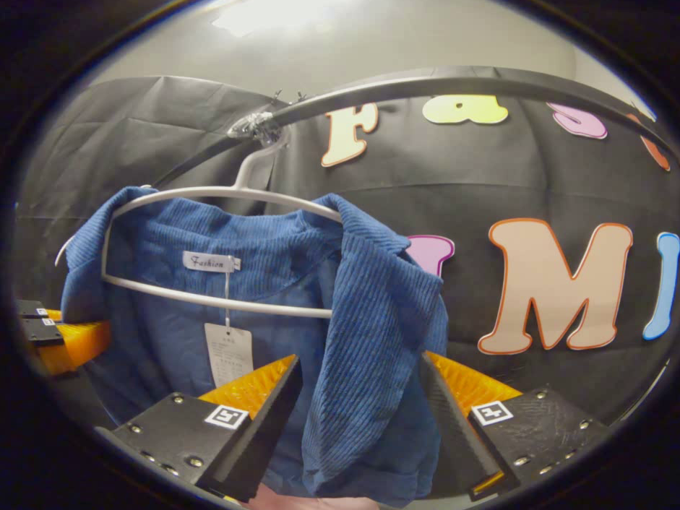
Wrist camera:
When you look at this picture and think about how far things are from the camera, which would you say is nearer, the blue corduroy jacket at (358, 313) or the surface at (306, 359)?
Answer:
The blue corduroy jacket at (358, 313)
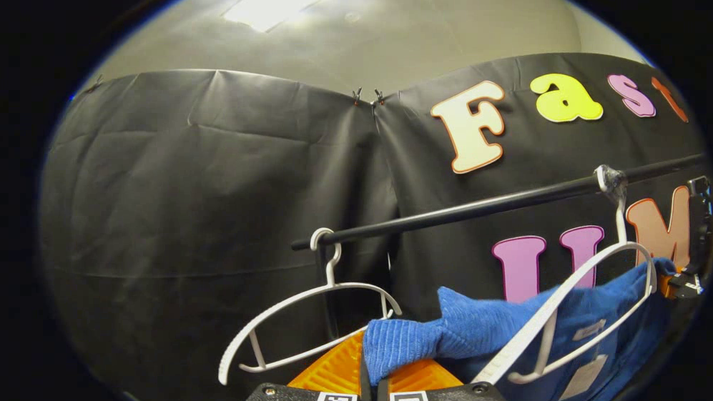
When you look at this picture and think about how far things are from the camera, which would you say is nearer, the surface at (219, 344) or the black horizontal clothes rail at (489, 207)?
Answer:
The black horizontal clothes rail at (489, 207)
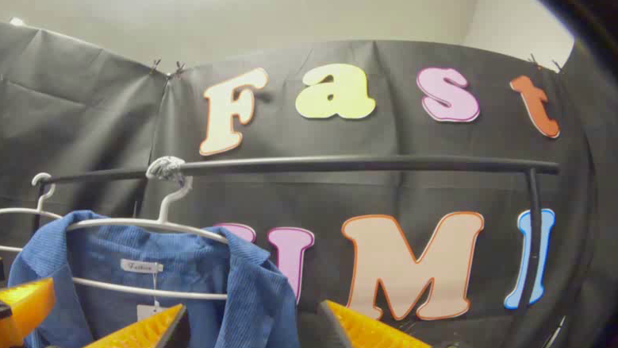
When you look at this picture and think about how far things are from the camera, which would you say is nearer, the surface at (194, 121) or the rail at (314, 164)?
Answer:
The rail at (314, 164)
